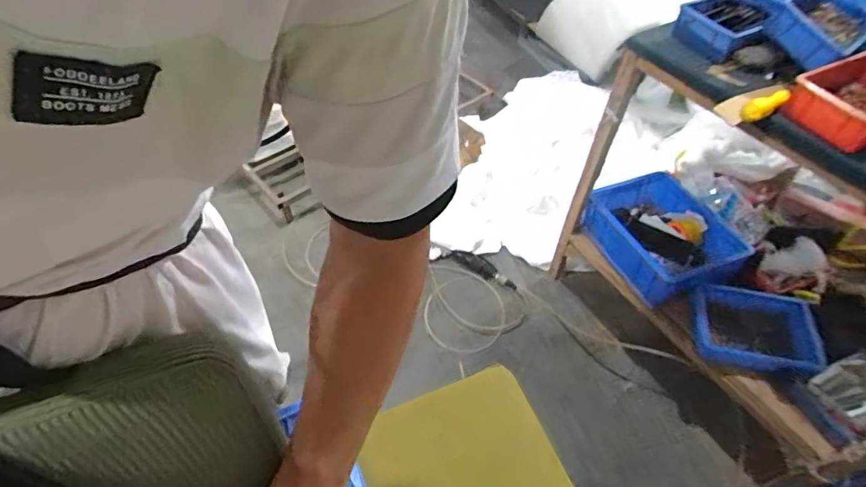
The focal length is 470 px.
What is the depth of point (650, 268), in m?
1.211
